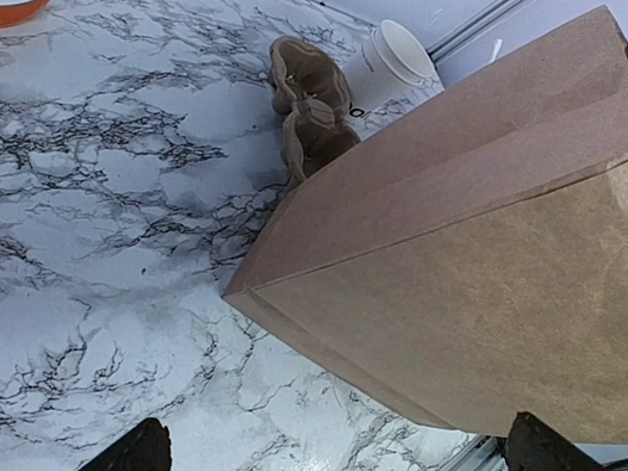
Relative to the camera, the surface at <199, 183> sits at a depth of 35 centimeters.
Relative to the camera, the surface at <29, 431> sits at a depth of 20 centimeters.
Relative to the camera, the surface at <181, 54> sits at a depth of 39 centimeters.
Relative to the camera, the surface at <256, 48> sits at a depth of 46 centimeters.
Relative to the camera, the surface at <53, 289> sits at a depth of 24 centimeters.
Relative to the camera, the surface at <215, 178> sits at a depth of 36 centimeters.
